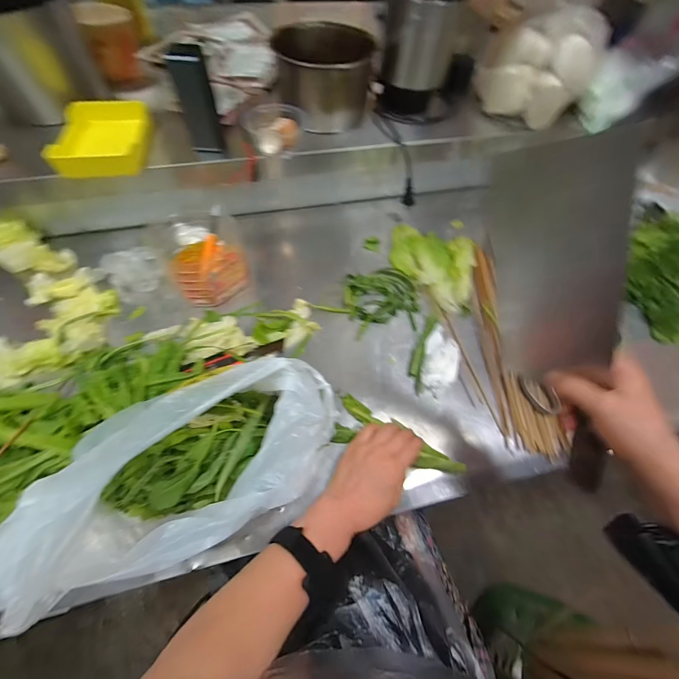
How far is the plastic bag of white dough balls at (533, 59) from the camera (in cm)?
63.2
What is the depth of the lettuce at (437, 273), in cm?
61.0
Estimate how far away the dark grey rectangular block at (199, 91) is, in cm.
50.6
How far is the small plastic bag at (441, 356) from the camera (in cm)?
50.8
